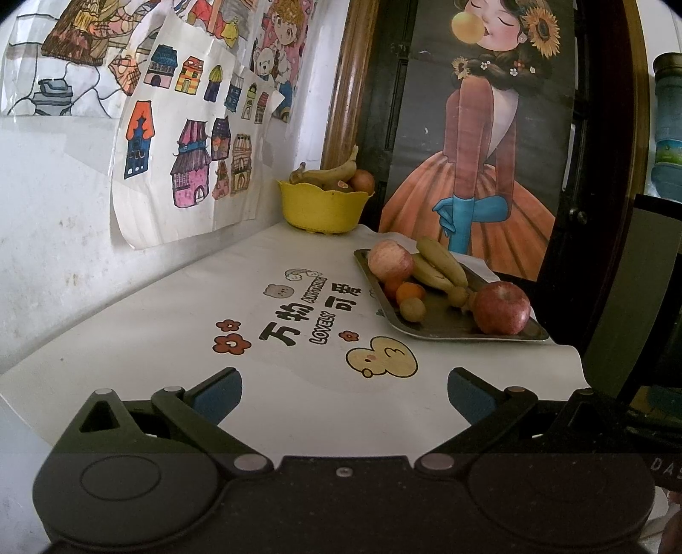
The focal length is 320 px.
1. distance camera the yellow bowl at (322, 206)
~62.5 centimetres
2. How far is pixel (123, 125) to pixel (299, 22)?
~53.4 centimetres
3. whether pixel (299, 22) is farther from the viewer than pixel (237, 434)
Yes
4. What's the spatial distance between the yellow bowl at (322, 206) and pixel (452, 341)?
~41.3 centimetres
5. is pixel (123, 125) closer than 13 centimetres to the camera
No
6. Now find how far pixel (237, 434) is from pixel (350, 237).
~58.2 centimetres
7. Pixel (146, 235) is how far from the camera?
~28.4 centimetres
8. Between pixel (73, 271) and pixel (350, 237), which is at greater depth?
Pixel (350, 237)
